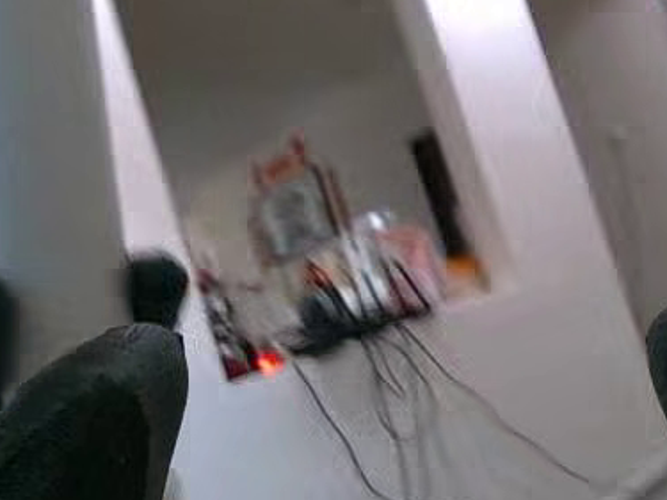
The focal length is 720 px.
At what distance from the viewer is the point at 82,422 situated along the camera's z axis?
2.83 inches

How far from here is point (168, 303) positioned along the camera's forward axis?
0.238 meters

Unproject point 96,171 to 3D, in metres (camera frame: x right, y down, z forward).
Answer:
(-0.074, -0.024, 0.230)

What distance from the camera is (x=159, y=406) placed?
9.0cm

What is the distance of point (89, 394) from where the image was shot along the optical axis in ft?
0.245

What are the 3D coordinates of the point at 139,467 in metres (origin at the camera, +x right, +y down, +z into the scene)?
(-0.022, 0.025, 0.083)

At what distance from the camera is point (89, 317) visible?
0.225 m

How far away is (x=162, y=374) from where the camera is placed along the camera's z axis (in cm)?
9.1

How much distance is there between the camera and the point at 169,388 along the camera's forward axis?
0.094m

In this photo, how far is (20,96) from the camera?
0.217 metres

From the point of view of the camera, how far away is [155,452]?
88 mm

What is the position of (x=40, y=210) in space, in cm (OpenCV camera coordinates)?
(-8.8, -1.2, 22.0)
